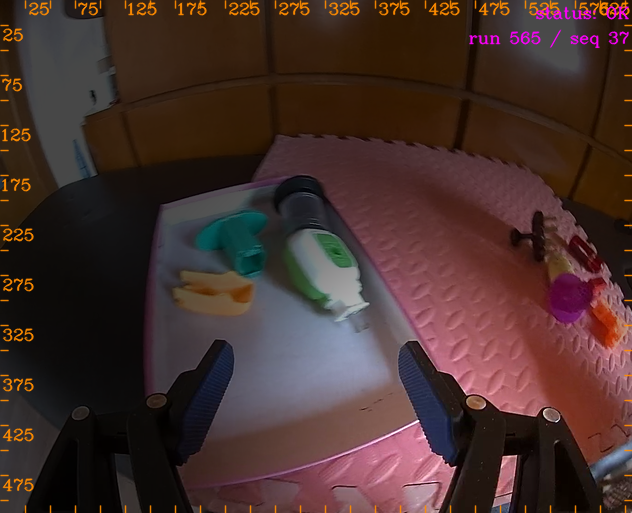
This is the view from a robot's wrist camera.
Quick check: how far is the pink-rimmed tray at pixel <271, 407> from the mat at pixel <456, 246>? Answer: The direct distance between the pink-rimmed tray at pixel <271, 407> and the mat at pixel <456, 246> works out to 10.1 in.
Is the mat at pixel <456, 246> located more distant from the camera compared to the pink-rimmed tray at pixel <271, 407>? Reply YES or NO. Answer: YES
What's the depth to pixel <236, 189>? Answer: Seen from the camera, pixel <236, 189> lies at a depth of 12.7 in.
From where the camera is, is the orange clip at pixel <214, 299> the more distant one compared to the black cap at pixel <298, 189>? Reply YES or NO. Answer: NO
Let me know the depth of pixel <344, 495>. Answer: Pixel <344, 495> sits 5.0 in from the camera.
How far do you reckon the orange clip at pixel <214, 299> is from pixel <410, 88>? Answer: The distance of the orange clip at pixel <214, 299> from pixel <410, 88> is about 19.6 in.
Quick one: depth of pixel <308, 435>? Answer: Judging by eye, pixel <308, 435> is 6.2 in from the camera.
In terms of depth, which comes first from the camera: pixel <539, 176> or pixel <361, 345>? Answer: Between pixel <539, 176> and pixel <361, 345>, the one closer to the camera is pixel <361, 345>.
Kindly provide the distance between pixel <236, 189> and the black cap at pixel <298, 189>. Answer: Measured point to point, pixel <236, 189> and the black cap at pixel <298, 189> are 3.5 in apart.
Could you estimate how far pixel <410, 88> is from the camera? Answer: Judging by eye, pixel <410, 88> is 17.6 in from the camera.
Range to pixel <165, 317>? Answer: Pixel <165, 317> is at a depth of 8.6 in.
